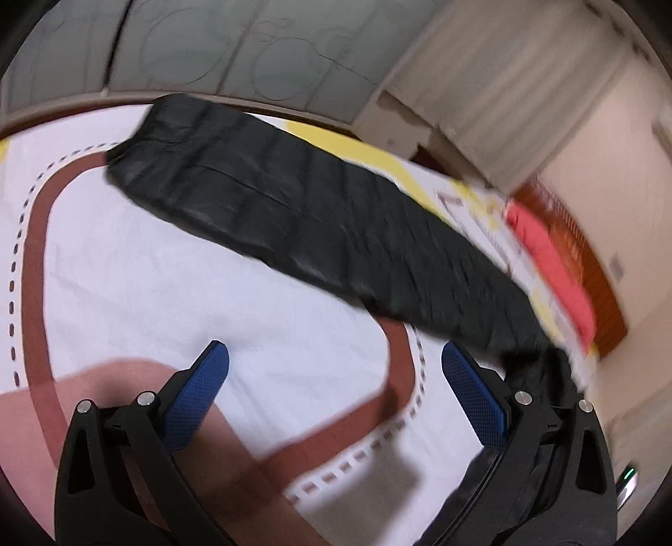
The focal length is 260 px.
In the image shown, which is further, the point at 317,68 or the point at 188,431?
the point at 317,68

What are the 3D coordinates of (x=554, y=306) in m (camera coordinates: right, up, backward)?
(0.815, -0.133, -0.705)

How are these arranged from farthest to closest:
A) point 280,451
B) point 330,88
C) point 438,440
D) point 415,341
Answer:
point 330,88 > point 415,341 > point 438,440 > point 280,451

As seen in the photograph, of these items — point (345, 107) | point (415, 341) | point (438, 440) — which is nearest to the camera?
point (438, 440)

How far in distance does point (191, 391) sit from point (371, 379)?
97 mm

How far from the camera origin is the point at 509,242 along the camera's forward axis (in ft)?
2.445

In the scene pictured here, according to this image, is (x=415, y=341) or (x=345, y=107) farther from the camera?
(x=345, y=107)

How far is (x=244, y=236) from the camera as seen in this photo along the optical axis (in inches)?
5.56

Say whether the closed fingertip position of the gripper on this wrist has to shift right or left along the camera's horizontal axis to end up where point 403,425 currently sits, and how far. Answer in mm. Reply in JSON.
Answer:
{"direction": "right", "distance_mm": 39}

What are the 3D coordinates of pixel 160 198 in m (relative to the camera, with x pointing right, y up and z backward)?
(-0.102, 0.042, -0.123)

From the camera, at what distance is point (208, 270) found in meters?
0.124

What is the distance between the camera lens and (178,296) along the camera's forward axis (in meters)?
0.107

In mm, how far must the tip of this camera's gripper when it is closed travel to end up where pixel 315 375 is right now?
21

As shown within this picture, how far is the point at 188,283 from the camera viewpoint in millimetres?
114

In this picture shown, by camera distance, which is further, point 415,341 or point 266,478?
point 415,341

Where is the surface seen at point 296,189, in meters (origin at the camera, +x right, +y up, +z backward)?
(-0.029, 0.061, -0.187)

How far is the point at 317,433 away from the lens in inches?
4.04

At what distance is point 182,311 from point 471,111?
185.2cm

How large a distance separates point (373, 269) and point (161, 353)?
138mm

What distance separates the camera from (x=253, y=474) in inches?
3.03

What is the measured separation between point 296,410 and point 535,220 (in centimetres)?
147.8

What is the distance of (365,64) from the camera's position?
1.501m

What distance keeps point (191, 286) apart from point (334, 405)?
92 millimetres

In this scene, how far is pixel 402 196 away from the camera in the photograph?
257 millimetres

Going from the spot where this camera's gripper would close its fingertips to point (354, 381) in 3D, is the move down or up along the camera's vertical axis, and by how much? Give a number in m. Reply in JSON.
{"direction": "down", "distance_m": 0.025}

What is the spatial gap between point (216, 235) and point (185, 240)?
0.061 feet

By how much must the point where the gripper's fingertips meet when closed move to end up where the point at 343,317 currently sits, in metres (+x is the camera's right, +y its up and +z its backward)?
(0.005, 0.007, -0.023)
